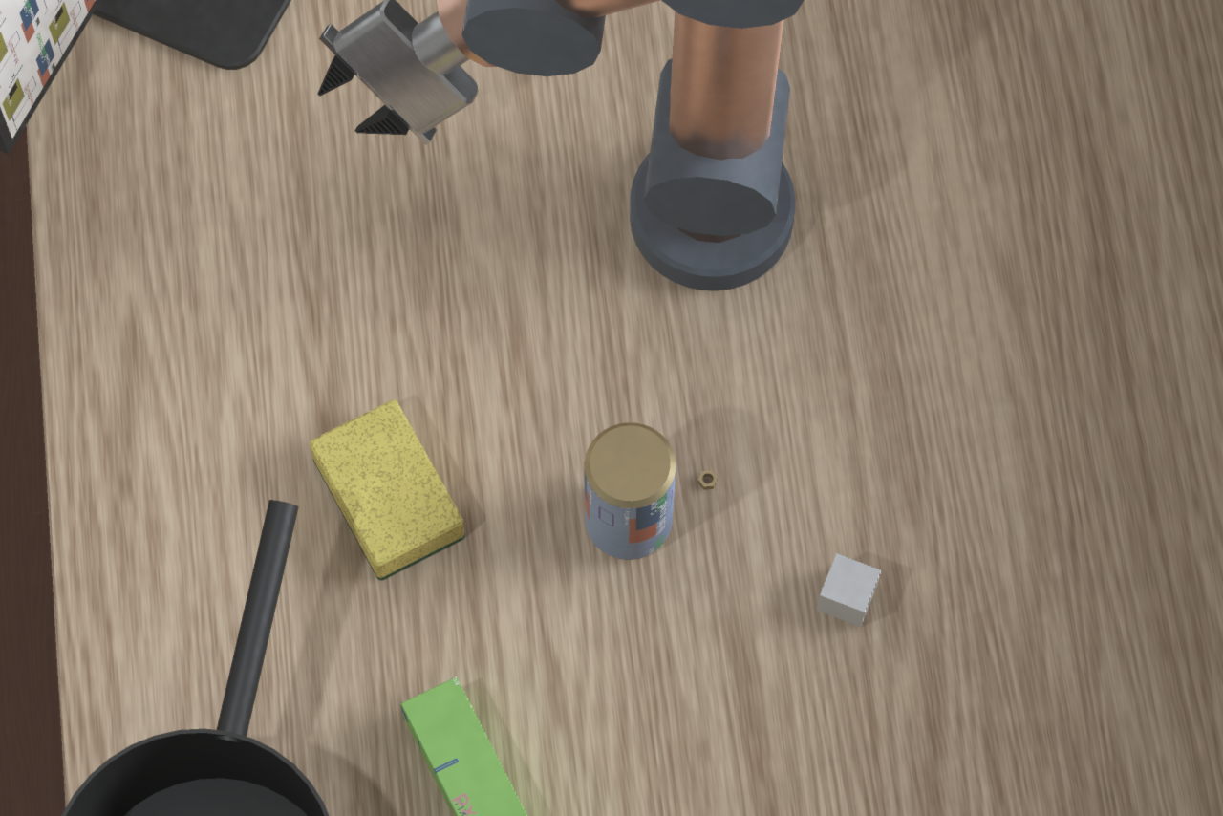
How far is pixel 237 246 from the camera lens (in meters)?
2.41

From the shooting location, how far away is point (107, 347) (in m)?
2.38

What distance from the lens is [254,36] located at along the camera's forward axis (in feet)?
8.10

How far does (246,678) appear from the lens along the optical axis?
215.6cm

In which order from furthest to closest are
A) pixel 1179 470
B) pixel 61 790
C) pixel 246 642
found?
pixel 61 790, pixel 1179 470, pixel 246 642

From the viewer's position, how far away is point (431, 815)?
2244mm

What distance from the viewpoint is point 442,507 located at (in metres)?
2.29

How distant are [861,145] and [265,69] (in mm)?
481

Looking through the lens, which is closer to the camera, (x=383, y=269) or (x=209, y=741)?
(x=209, y=741)

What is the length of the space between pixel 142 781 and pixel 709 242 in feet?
1.95

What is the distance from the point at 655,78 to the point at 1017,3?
0.988ft

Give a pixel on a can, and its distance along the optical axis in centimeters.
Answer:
[629,490], 220.8 centimeters

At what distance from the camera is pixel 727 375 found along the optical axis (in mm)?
2374

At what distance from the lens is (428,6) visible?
8.177ft

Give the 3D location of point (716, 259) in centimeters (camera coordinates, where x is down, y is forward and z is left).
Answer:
(-11.4, 237.2, -8.1)

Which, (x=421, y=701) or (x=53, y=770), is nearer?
(x=421, y=701)

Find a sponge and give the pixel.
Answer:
(387,489)

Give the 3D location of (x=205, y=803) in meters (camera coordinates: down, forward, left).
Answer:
(0.287, 2.243, 0.295)

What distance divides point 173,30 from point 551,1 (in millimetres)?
466
